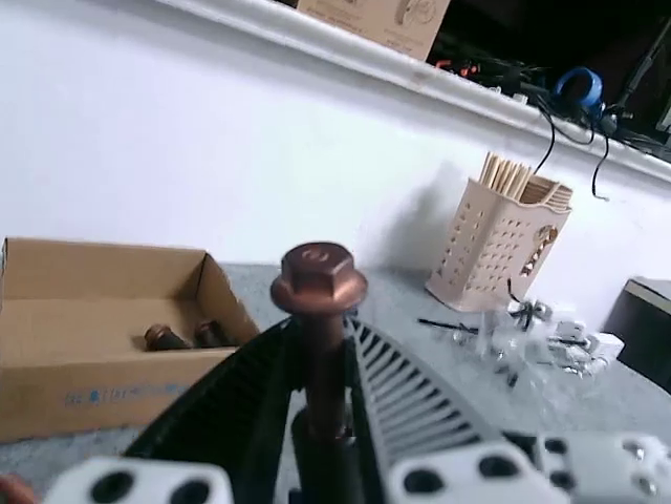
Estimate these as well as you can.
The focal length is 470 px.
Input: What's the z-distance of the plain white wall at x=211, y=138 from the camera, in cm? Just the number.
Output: 47
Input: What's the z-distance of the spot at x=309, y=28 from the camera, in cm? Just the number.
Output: 52
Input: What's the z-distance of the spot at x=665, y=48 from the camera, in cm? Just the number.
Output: 121
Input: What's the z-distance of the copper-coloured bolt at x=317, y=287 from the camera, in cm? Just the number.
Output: 11
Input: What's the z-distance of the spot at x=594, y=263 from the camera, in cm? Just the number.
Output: 110
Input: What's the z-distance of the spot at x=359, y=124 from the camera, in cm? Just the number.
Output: 58
